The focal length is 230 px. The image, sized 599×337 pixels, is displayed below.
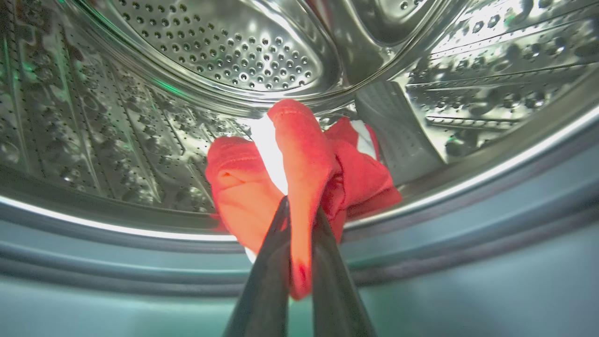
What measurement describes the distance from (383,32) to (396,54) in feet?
0.097

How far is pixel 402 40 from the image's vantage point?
26.1 centimetres

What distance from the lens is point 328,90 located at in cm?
32.2

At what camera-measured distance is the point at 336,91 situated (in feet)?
1.052

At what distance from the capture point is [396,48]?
0.880 ft

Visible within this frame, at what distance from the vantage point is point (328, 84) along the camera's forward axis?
1.047ft

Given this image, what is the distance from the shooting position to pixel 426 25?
24.0 centimetres

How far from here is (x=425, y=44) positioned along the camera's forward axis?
0.245 meters

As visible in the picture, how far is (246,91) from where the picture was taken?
32.6 centimetres

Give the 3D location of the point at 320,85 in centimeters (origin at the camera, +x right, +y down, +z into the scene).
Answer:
(3.0, -13.3, 32.2)

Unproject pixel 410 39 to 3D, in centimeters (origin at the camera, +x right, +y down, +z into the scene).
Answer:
(12.6, -16.0, 25.5)

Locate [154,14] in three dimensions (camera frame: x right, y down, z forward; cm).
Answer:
(-17.2, -19.6, 26.1)

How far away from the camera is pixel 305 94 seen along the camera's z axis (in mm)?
329

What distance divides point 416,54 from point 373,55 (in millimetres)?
50
